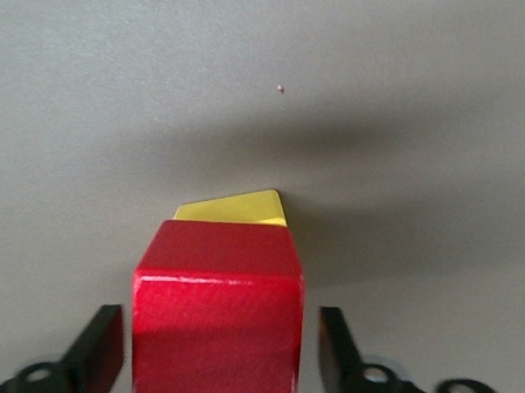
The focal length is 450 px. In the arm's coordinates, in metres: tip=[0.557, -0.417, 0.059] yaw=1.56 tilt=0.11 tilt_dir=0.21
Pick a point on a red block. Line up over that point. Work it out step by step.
Red block: at (216, 337)
Where the gripper would land: (220, 326)
Error right in the picture ≈ 0.001 m
Error up in the picture ≈ 0.016 m (measured in the arm's xy plane; from this camera angle, the point appears below the landing spot)
Picture right, in the arm's axes = (cos(yaw), sin(yaw)) = (cos(1.56), sin(1.56)) = (0.011, 1.000)
Picture up, in the arm's axes = (-sin(yaw), cos(yaw)) = (-1.000, 0.011)
Move = error right * picture right + error up * picture up = 0.001 * (0.011, 1.000) + 0.016 * (-1.000, 0.011) = (-0.016, 0.001) m
New position = tip + move = (0.557, -0.417) + (-0.016, 0.001) = (0.541, -0.416) m
Distance to move = sqrt((-0.016)^2 + 0.001^2) = 0.016 m
Lined up before the move (within 0.02 m)? 0.016 < 0.02, so yes
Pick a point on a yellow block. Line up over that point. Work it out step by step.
Yellow block: at (232, 208)
Where the gripper would land: (220, 326)
Error right in the picture ≈ 0.005 m
Error up in the picture ≈ 0.028 m
Picture right, in the arm's axes = (cos(yaw), sin(yaw)) = (cos(1.56), sin(1.56)) = (0.011, 1.000)
Picture up, in the arm's axes = (-sin(yaw), cos(yaw)) = (-1.000, 0.011)
Move = error right * picture right + error up * picture up = 0.005 * (0.011, 1.000) + 0.028 * (-1.000, 0.011) = (-0.028, 0.005) m
New position = tip + move = (0.557, -0.417) + (-0.028, 0.005) = (0.529, -0.412) m
Distance to move = sqrt((-0.028)^2 + 0.005^2) = 0.028 m
Lined up before the move (within 0.02 m)? 0.028 >= 0.02, so no
